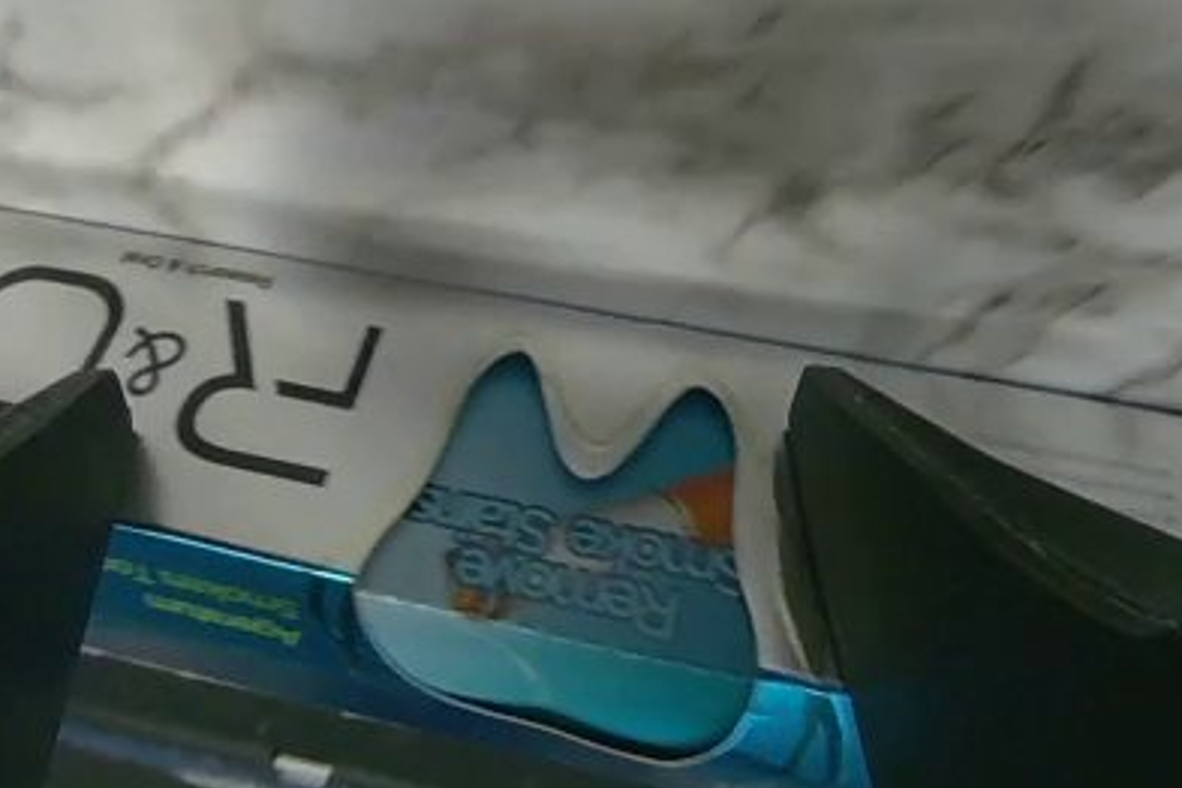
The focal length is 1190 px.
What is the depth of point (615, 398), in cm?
15.6
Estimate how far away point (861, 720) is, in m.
0.123
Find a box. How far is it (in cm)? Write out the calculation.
Position in the image: (449, 506)
Endpoints: (438, 732), (541, 271)
Size in the image = √((541 − 438)² + (732 − 271)²) = 472 px
Physical size ≈ 6.2 cm
Distance from the camera = focal length × physical size ÷ size in the image = 1190 × 6.2 ÷ 472 = 15.6 cm
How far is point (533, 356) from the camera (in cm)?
16.1
